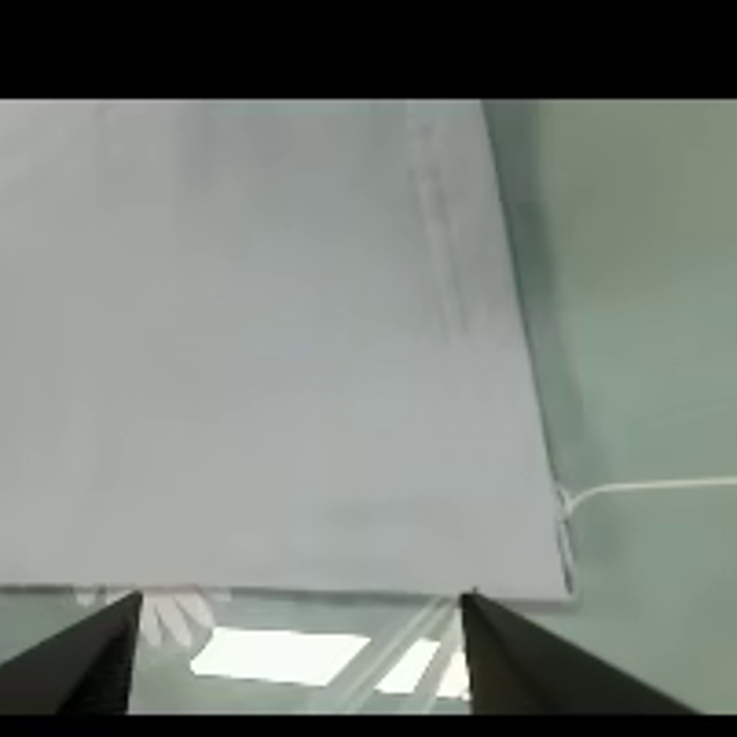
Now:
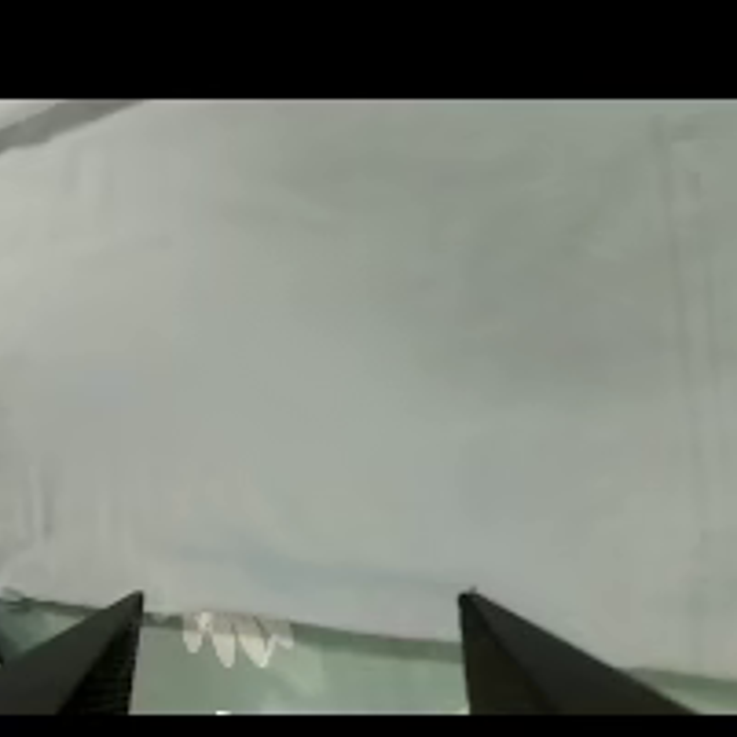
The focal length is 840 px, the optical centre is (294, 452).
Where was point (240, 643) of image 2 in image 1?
[173, 620]
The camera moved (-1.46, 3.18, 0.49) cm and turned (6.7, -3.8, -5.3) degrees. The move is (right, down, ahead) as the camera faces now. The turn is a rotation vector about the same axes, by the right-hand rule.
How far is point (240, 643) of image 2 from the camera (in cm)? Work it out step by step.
Same point in image 1: (173, 620)
Lens distortion: small
Corrected for the turn = (173, 620) rotated by (-6.7, 3.8, 5.3) degrees = (207, 713)
Shift in y = 713 − 643 = 70 px
Pixels from centre = 713 − 452 = 261 px
Depth = (focal length × move down − pixels from centre × move ahead) / shift = (840 × 3.18 − 261 × 0.49) / 70 = (2671.2 − 127.89) / 70 = 2543.31 / 70 = 36.3 cm
